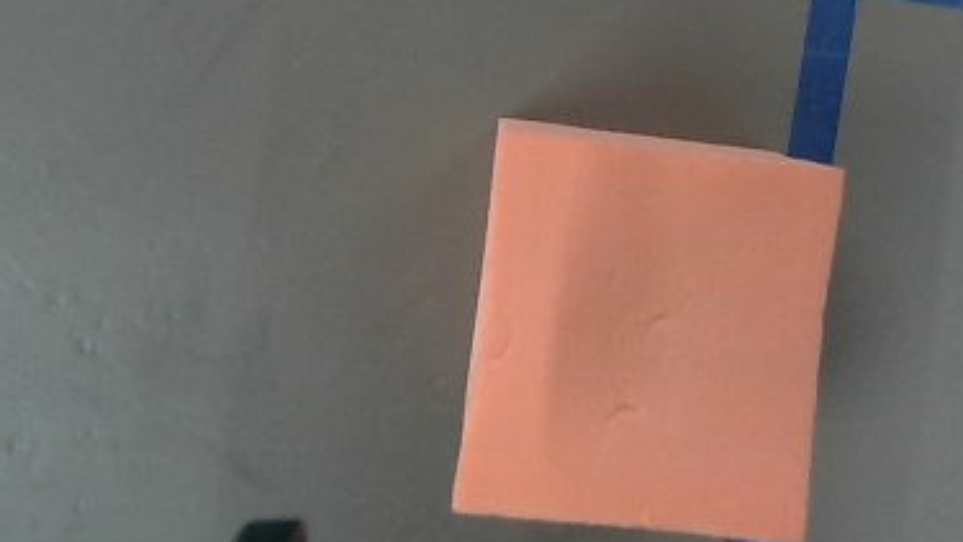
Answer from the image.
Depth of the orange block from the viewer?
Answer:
19 centimeters.
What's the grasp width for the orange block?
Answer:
6 centimeters.
